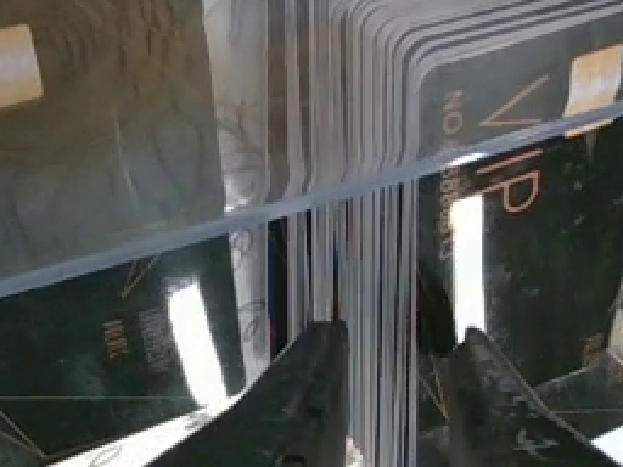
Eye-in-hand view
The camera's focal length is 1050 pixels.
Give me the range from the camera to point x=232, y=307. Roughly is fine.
Point x=232, y=307 sits about 7 inches away.
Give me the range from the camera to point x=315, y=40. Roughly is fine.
Point x=315, y=40 sits about 6 inches away.
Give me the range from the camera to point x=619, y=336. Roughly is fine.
Point x=619, y=336 sits about 7 inches away.
